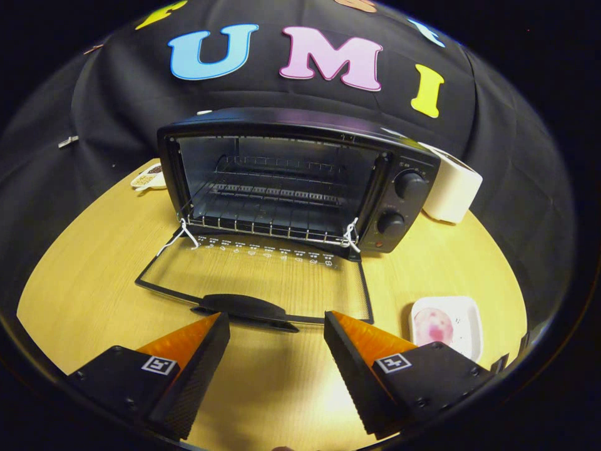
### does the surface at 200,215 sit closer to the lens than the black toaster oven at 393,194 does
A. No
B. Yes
A

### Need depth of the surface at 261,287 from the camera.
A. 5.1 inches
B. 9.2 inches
B

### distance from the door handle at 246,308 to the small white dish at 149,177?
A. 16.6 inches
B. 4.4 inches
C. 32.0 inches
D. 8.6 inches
A

